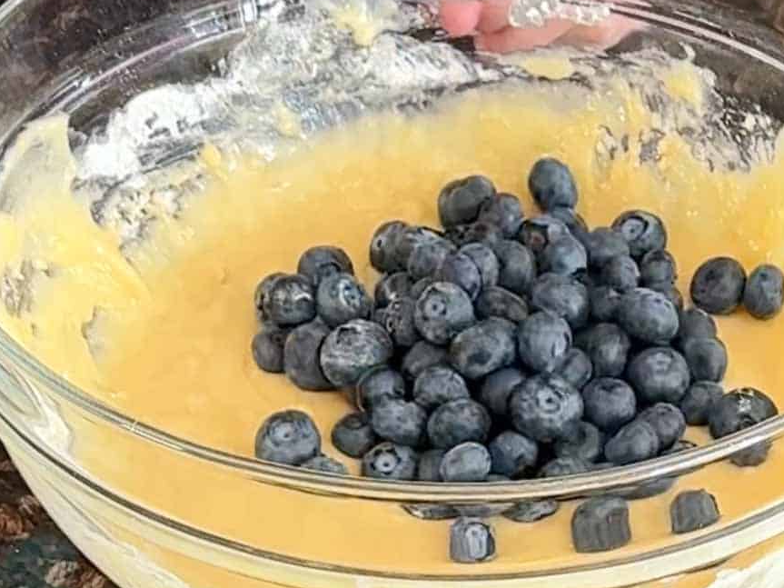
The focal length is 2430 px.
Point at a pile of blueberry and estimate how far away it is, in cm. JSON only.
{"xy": [514, 354], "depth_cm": 62.9}
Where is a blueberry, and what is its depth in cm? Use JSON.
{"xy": [742, 419], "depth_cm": 61.0}
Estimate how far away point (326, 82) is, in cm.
74.8
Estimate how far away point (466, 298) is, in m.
0.636
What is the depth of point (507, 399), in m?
0.613
